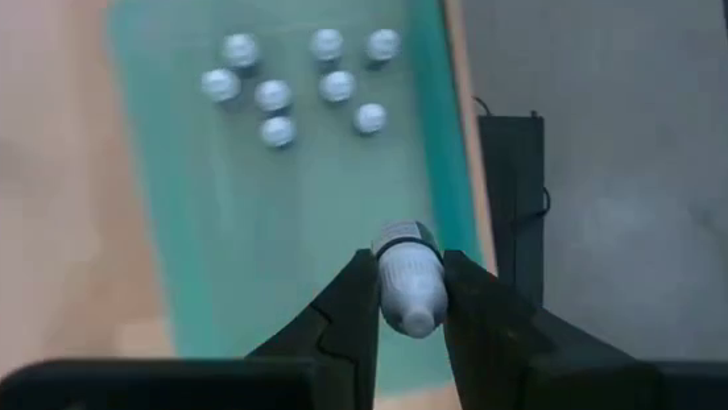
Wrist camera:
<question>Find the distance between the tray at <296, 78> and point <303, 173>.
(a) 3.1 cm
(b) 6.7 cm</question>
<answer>b</answer>
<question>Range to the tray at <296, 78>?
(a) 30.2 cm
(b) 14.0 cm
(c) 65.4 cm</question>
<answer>a</answer>
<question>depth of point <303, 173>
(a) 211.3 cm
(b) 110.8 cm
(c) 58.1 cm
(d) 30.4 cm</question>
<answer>d</answer>
